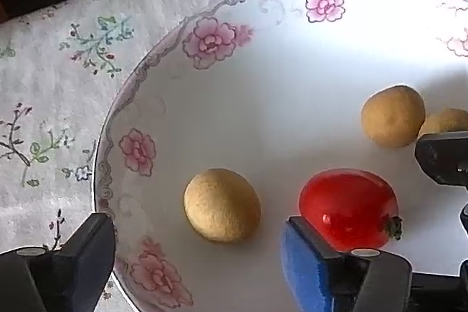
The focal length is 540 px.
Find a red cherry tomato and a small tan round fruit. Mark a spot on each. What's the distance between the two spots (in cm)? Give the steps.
Red cherry tomato: at (352, 207), depth ≈ 17.0 cm
Small tan round fruit: at (221, 204), depth ≈ 18.8 cm
Difference across the image ≈ 4.3 cm
Depth difference = 18.8 - 17.0 = 1.8 cm
Distance = √(difference across the image² + depth difference²) = √(4.3² + 1.8²) = 4.7 cm
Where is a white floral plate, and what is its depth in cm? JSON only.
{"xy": [260, 84], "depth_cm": 24.1}
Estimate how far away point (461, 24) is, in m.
0.21
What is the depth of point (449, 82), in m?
0.21
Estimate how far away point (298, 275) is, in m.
0.12
